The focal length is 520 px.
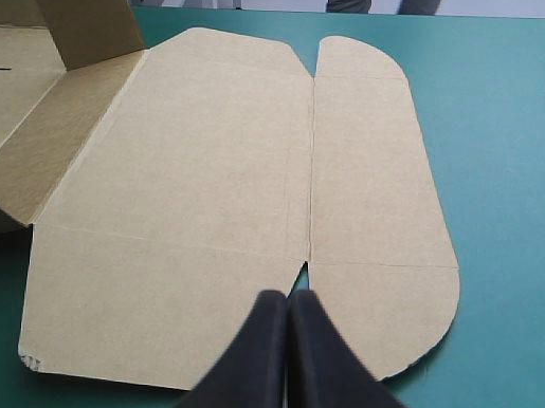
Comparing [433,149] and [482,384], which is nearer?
[482,384]

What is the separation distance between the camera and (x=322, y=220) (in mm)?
390

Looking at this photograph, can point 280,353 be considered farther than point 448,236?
No

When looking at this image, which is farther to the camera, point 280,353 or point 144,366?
point 144,366

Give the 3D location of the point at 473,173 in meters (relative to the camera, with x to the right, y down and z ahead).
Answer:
(0.167, -0.025, 0.432)

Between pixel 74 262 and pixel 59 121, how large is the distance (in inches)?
6.83

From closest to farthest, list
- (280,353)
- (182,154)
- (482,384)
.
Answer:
(280,353), (482,384), (182,154)

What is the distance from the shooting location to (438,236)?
14.78 inches

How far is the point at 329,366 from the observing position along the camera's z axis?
86mm

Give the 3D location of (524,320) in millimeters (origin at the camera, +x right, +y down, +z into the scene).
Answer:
(153, 71, 319)

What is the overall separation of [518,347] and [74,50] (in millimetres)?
470

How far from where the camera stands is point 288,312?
106 millimetres

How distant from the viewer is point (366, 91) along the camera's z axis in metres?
0.541

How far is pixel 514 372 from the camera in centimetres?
29.3

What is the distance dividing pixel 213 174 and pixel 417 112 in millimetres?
217

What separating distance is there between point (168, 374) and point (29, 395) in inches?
2.91

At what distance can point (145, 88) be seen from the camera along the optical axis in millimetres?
522

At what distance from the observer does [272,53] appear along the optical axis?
1.962 feet

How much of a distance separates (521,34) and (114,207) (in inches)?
21.36

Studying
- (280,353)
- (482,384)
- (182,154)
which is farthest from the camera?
(182,154)

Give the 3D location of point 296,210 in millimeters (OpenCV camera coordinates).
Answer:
(19, 5, 399)

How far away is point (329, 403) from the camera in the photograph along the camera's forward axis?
0.248 ft

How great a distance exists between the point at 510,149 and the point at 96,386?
14.83 inches
